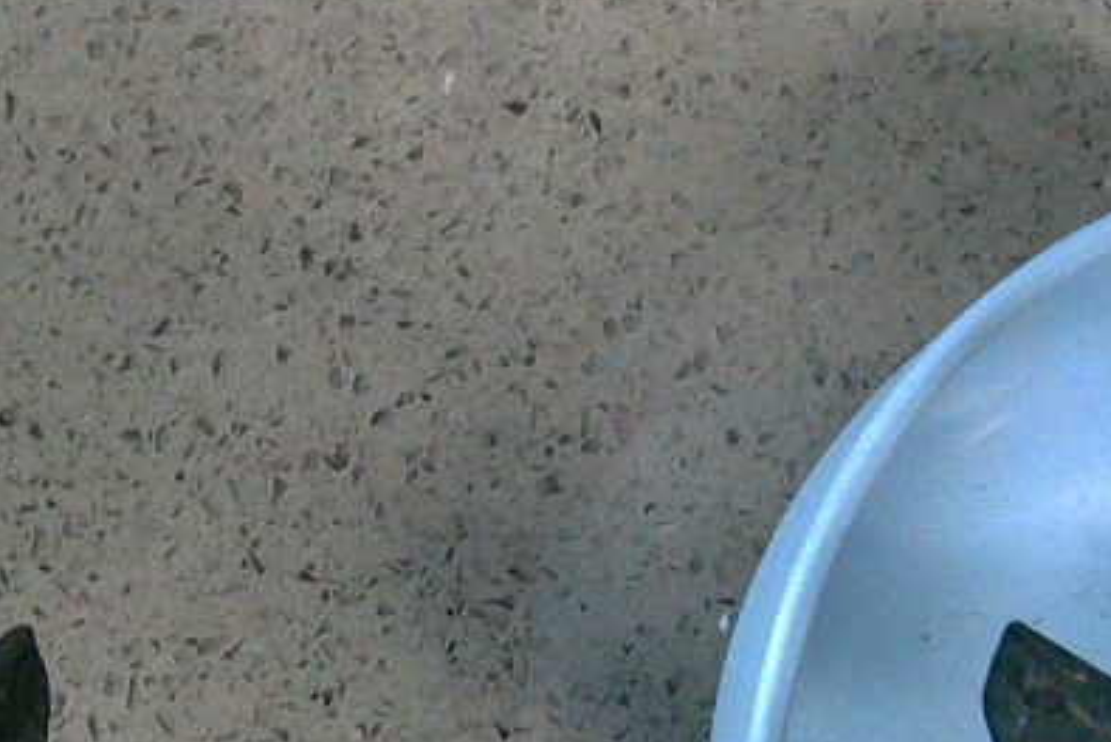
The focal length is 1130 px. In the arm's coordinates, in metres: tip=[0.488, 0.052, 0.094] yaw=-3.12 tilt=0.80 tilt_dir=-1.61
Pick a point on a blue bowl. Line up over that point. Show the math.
Blue bowl: at (1081, 469)
Where the gripper would land: (435, 690)
Error right in the picture ≈ 0.088 m
Error up in the picture ≈ 0.031 m
Picture right, in the arm's axes = (cos(yaw), sin(yaw)) = (cos(-3.12), sin(-3.12)) = (-1.000, -0.022)
Picture up, in the arm's axes = (-sin(yaw), cos(yaw)) = (0.022, -1.000)
Move = error right * picture right + error up * picture up = 0.088 * (-1.000, -0.022) + 0.031 * (0.022, -1.000) = (-0.087, -0.033) m
Target = tip + move = (0.488, 0.052) + (-0.087, -0.033) = (0.401, 0.019) m
Distance to move = sqrt((-0.087)^2 + (-0.033)^2) = 0.093 m
Lined up before the move (within 0.02 m)? 0.093 >= 0.02, so no
